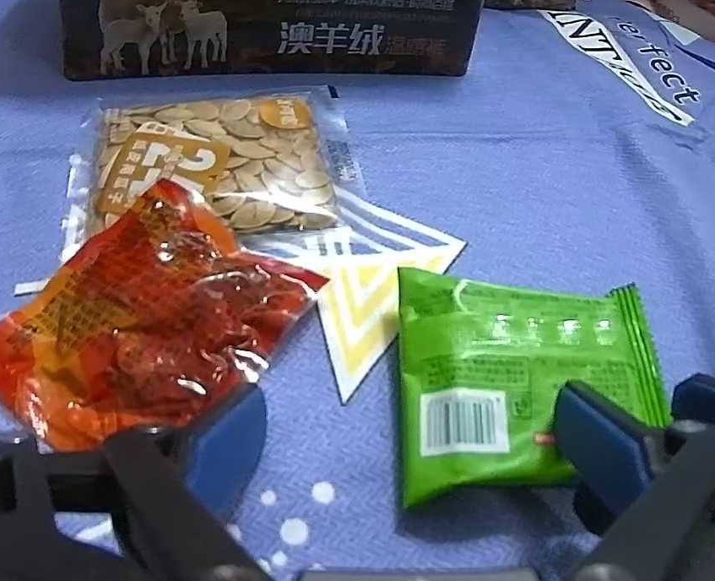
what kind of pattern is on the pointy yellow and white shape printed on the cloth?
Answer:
it has stripes, some of them nested in v shapes.
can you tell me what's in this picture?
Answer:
a gripper is reaching over a blue cloth with a green packet, a shiny red and orange packet, a clear bag of seeds and a dark box at the back.
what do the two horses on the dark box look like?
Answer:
they're not horses, they look like two pale sheep or lambs.
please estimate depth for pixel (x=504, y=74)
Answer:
about 31.4 cm
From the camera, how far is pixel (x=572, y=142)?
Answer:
about 26.7 cm
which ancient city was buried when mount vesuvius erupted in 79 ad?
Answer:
pompeii was buried, along with nearby herculaneum.
